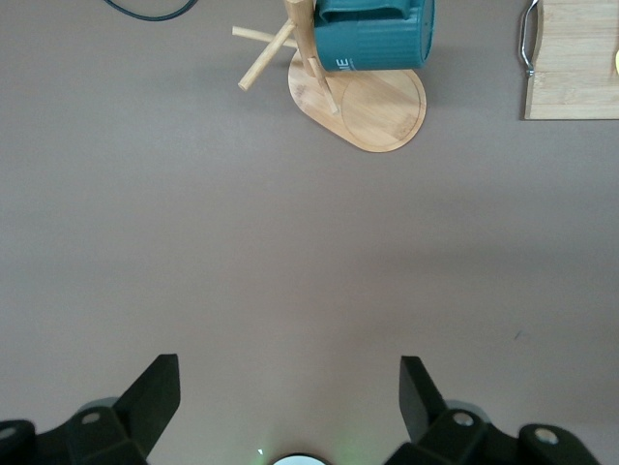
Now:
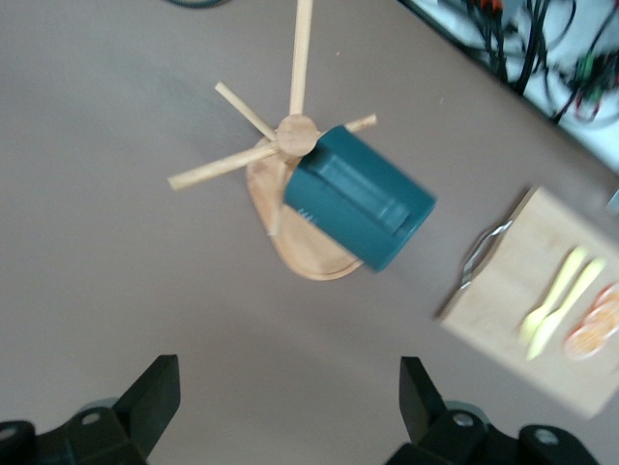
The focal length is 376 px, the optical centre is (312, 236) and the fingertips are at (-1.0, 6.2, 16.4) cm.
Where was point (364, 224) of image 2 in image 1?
[383, 27]
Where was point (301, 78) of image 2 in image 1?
out of view
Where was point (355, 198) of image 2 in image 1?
[362, 8]
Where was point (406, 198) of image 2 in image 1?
out of view
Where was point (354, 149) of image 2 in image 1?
out of view
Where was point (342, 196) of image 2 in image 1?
[355, 20]
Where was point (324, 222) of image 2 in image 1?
[358, 57]
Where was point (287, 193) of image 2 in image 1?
[320, 56]
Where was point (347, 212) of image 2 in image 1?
[366, 29]
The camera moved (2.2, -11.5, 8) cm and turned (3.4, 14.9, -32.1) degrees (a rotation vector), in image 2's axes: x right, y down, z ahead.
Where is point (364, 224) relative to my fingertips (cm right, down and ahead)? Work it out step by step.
Match in image 1: (383, 27)
Lens distortion: small
With the camera's turn undone = (383, 27) rotated by (-3.4, -14.9, 32.1) degrees = (375, 102)
Parallax in y = 102 − 224 = -122 px
Pixels from centre = 102 − 236 = -134 px
Depth = (focal length × move down − pixels from centre × move ahead) / parallax = (376 × (-11.5) − (-134) × 8) / (-122) = (-4324 − (-1072)) / (-122) = -3252 / (-122) = 26.7 cm
Right of the camera = (x − centre x) × depth / focal length = (364 − 312) × 26.7 / 376 = 3.7 cm
Down from the camera = (y − centre y) × depth / focal length = (224 − 236) × 26.7 / 376 = -0.9 cm
Offset = (right, down, depth) − fingertips = (3.7, -0.9, 26.7) − (-1.0, 6.2, 16.4) = (4.7, -7.1, 10.3) cm
Between the fingers? no
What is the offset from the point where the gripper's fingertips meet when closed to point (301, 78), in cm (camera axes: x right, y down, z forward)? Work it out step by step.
Match in image 1: out of view, so can't triangulate
Estimated depth ≈ 24.4 cm
Right of the camera = (x − centre x) × depth / focal length = (301 − 312) × 24.4 / 376 = -0.7 cm
Down from the camera = (y − centre y) × depth / focal length = (78 − 236) × 24.4 / 376 = -10.3 cm
Offset = (right, down, depth) − fingertips = (-0.7, -10.3, 24.4) − (-1.0, 6.2, 16.4) = (0.3, -16.5, 8.0) cm
Between the fingers? no
